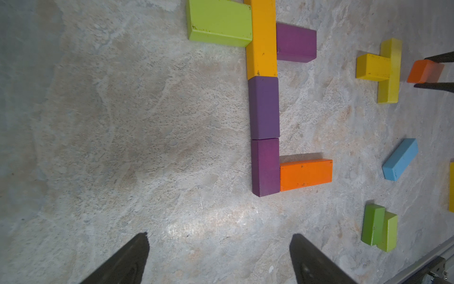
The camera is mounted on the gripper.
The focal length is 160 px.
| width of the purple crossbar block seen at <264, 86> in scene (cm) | 3.1 |
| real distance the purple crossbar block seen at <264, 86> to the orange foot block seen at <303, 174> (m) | 0.108 |
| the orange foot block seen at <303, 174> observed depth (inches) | 7.5 |
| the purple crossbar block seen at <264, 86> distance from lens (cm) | 16.0 |
